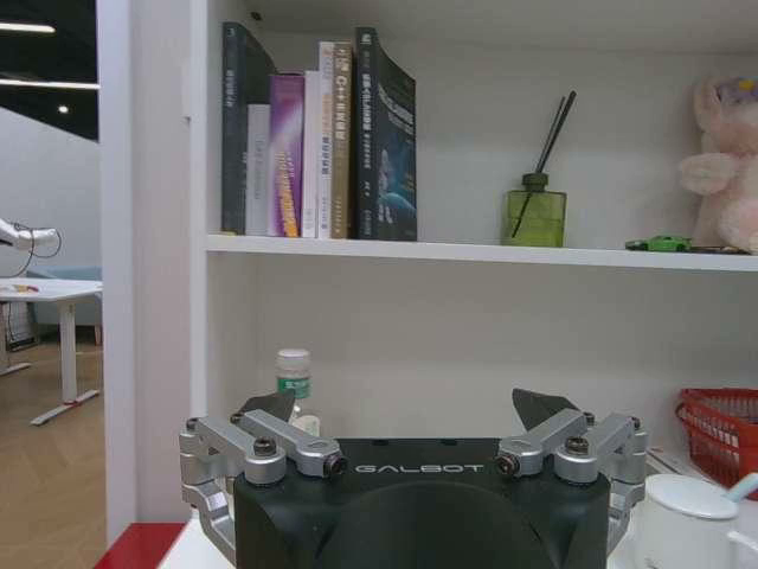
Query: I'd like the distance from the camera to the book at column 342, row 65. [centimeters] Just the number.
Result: 55
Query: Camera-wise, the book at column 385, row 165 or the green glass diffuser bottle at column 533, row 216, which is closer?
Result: book
